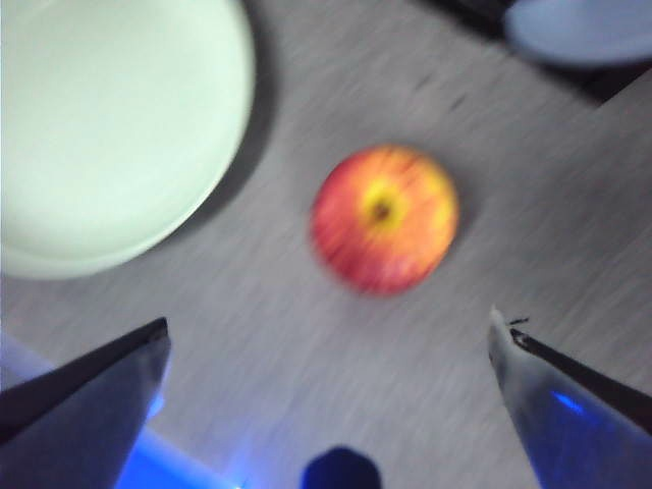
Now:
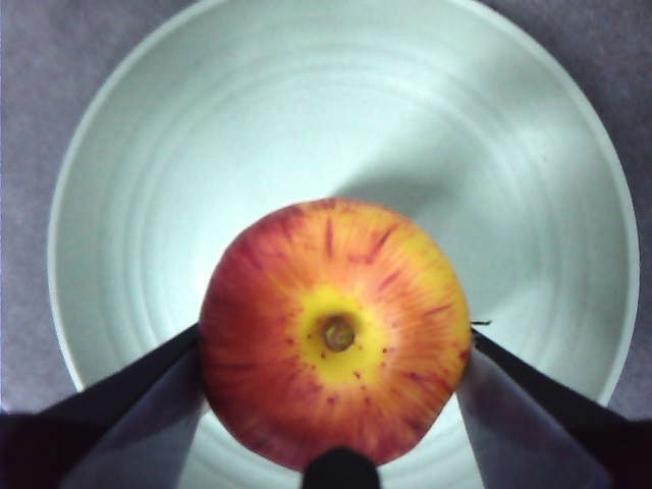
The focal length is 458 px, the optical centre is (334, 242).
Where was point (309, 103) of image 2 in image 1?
[59, 22]
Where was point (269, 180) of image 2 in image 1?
[44, 71]
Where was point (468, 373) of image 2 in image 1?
on the gripper
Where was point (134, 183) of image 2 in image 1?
out of view
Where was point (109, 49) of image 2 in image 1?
out of view
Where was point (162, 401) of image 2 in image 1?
on the gripper
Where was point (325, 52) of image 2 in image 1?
out of view
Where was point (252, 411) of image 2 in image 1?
moved
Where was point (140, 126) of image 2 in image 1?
out of view
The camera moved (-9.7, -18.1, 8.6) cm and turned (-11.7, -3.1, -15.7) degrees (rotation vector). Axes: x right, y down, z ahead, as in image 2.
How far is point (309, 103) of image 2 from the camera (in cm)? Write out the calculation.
Match in image 1: (59, 22)
Lens distortion: small
With the camera's turn undone = (59, 22) rotated by (11.7, 3.1, 15.7) degrees = (144, -173)
Parallax in y = -173 - 103 = -276 px
Pixels from centre = -173 - 242 = -415 px
Depth = (focal length * move down - pixels from centre * move ahead) / parallax = (458 * (-18.1) - (-415) * 8.6) / (-276) = (-8289.8 - (-3569)) / (-276) = -4720.8 / (-276) = 17.1 cm
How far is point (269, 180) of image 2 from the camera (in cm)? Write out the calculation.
Match in image 1: (44, 71)
Lens distortion: small
With the camera's turn undone = (44, 71) rotated by (11.7, 3.1, 15.7) degrees = (119, -117)
Parallax in y = -117 - 180 = -297 px
Pixels from centre = -117 - 242 = -359 px
Depth = (focal length * move down - pixels from centre * move ahead) / parallax = (458 * (-18.1) - (-359) * 8.6) / (-297) = (-8289.8 - (-3087.4)) / (-297) = -5202.4 / (-297) = 17.5 cm
